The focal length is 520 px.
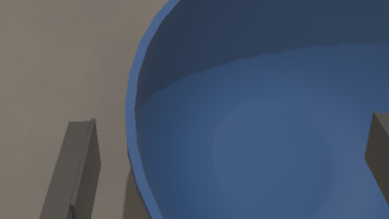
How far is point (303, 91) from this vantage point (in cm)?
23.3

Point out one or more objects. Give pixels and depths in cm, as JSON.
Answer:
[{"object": "bowl", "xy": [293, 134], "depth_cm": 22.6}]

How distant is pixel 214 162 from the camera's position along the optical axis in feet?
0.69

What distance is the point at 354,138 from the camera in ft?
0.75

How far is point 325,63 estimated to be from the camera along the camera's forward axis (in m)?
0.23
